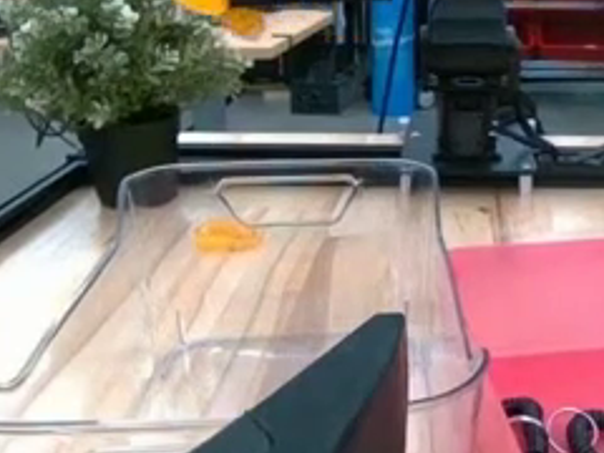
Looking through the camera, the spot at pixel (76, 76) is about 26.9 in away.
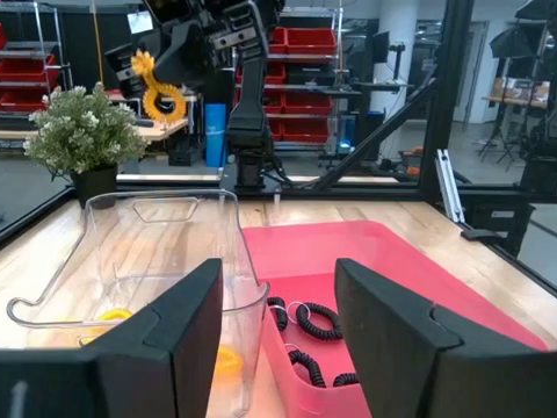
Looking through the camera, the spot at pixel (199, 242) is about 21.7 in away.
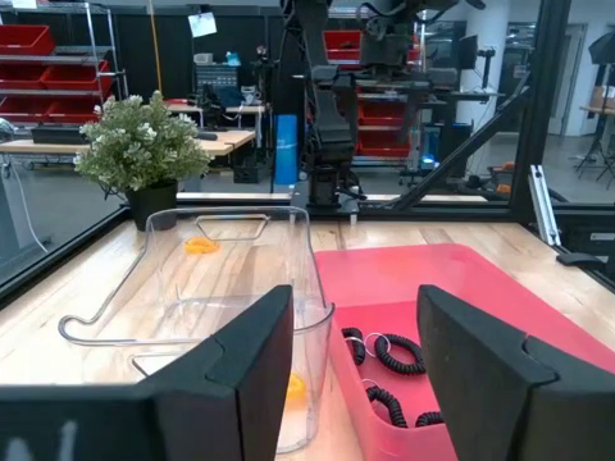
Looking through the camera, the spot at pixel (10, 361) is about 15.4 in away.
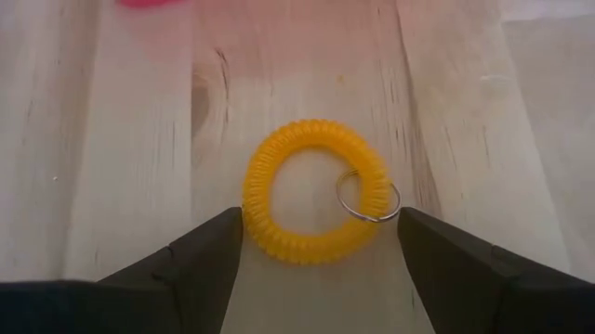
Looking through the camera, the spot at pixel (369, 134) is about 4.8 in away.
